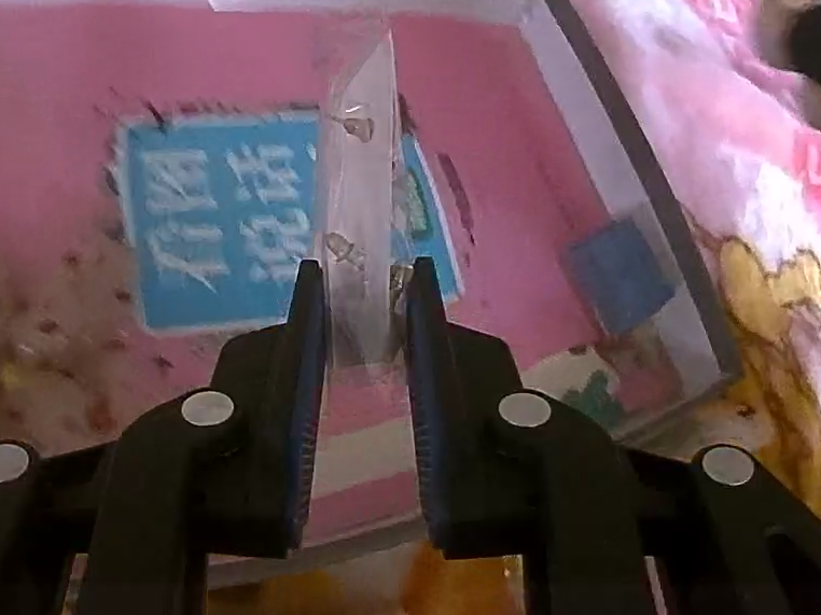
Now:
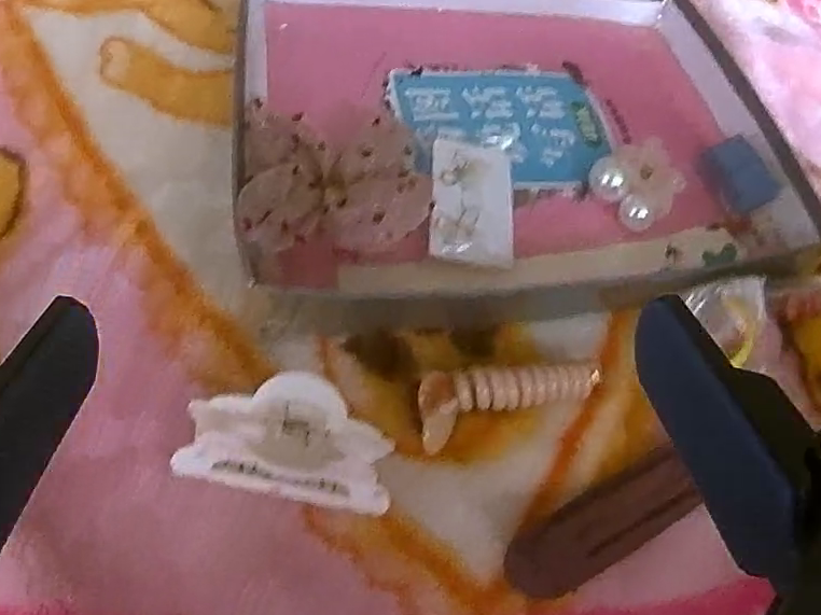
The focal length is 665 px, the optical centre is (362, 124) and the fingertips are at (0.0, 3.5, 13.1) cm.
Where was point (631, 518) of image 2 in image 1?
out of view
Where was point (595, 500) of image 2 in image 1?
out of view
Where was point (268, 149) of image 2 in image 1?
out of view
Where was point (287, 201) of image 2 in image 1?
out of view
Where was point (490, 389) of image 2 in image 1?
out of view
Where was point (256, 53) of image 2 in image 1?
out of view
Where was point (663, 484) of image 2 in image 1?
out of view
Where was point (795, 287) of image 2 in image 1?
[690, 443]
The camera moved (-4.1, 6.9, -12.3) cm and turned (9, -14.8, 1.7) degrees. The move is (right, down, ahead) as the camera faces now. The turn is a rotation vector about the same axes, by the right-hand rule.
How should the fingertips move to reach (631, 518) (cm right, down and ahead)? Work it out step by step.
Match in image 1: out of view, so can't triangulate
Estimated depth: about 20.6 cm
Right of the camera: about 10.3 cm
Down from the camera: about 15.1 cm
From the fingertips = (right, down, depth) - fingertips = (10.3, 15.1, 20.6) - (0.0, 3.5, 13.1) = (10.3, 11.6, 7.5) cm
Would the fingertips close on that exact spot? no
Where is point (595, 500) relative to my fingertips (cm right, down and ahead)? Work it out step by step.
Match in image 1: out of view, so can't triangulate
Estimated depth: about 21.1 cm
Right of the camera: about 8.8 cm
Down from the camera: about 14.2 cm
From the fingertips = (right, down, depth) - fingertips = (8.8, 14.2, 21.1) - (0.0, 3.5, 13.1) = (8.8, 10.7, 8.0) cm
Would the fingertips close on that exact spot? no
